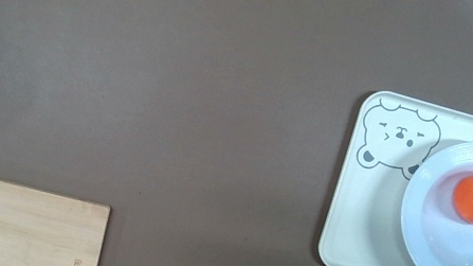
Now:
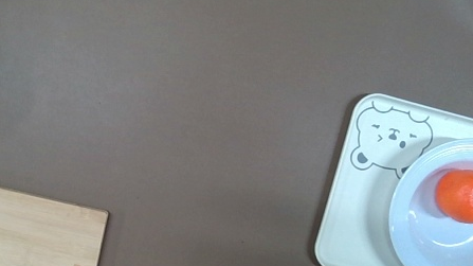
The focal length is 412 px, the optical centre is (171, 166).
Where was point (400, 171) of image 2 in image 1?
[407, 170]
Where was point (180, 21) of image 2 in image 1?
[186, 14]
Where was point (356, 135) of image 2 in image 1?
[362, 132]
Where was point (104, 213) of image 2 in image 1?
[106, 208]
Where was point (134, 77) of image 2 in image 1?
[139, 71]
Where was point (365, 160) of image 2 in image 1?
[371, 158]
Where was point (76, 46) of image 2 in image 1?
[80, 38]
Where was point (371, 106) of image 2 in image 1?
[379, 104]
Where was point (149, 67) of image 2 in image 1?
[154, 60]
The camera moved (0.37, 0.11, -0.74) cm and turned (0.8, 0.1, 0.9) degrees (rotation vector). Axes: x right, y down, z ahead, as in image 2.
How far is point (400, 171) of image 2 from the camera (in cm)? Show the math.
Match in image 1: (407, 170)
Lens distortion: small
With the camera's turn undone = (407, 170) rotated by (-0.8, -0.1, -0.9) degrees = (406, 172)
Shift in x = 406 - 400 = 6 px, too small to triangulate
Estimated depth: about 59.9 cm
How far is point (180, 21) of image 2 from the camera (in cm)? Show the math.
Match in image 1: (186, 14)
Lens distortion: small
With the camera's turn undone = (186, 14) rotated by (-0.8, -0.1, -0.9) degrees = (183, 20)
Shift in x = 183 - 180 = 3 px, too small to triangulate
Estimated depth: about 58.5 cm
